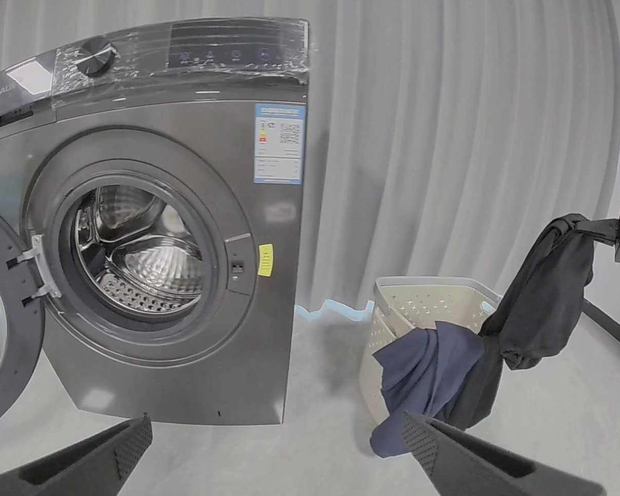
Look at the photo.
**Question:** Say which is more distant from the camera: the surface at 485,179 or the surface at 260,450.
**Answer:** the surface at 485,179

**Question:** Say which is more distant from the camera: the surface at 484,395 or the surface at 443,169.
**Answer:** the surface at 443,169

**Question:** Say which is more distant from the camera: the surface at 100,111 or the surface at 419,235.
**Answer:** the surface at 419,235

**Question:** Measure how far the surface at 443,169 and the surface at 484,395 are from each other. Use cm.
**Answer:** 86.1 cm

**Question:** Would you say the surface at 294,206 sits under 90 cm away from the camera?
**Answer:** yes

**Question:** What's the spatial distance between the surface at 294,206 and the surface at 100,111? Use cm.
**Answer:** 32.6 cm

